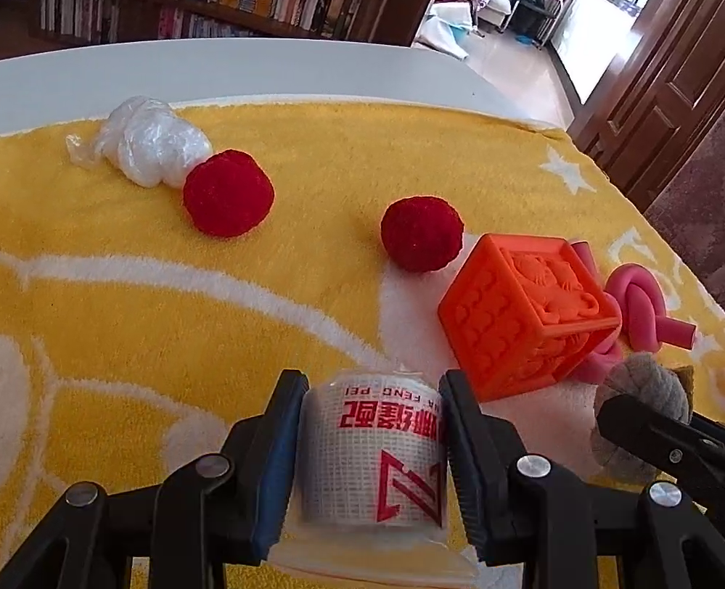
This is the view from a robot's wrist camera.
Less than 2 inches between the lens and the surface at (429, 463)? no
Need to know if the white tape roll is further from the camera than the surface at (463, 181). no
